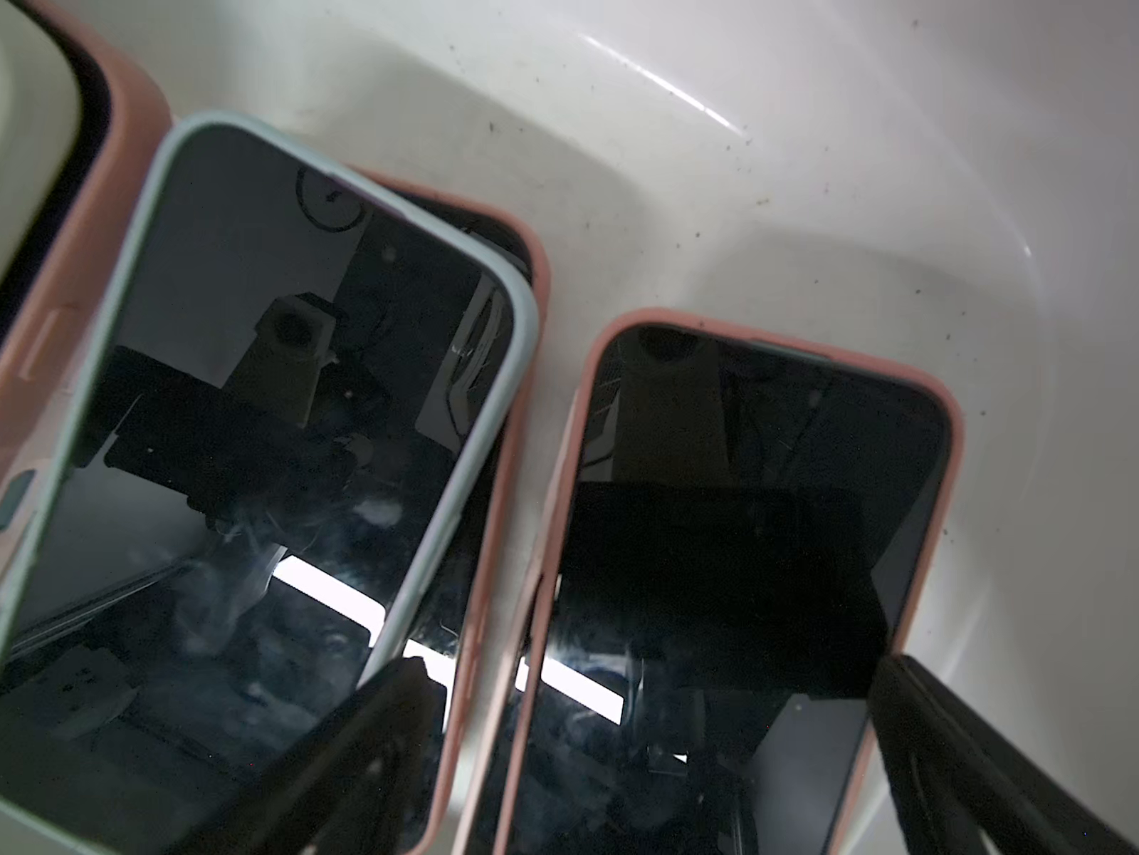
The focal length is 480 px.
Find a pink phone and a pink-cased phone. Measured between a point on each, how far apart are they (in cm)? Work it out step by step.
Pink phone: pixel (714, 743), depth ≈ 10.1 cm
Pink-cased phone: pixel (78, 271), depth ≈ 9.5 cm
Gap across the image ≈ 15.7 cm
Depth gap = 10.1 - 9.5 = 0.6 cm
Straight-line distance = √(gap across the image² + depth gap²) = √(15.7² + 0.6²) = 15.7 cm
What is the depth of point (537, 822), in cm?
10.4
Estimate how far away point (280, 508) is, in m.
0.095
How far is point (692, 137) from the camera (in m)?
0.118
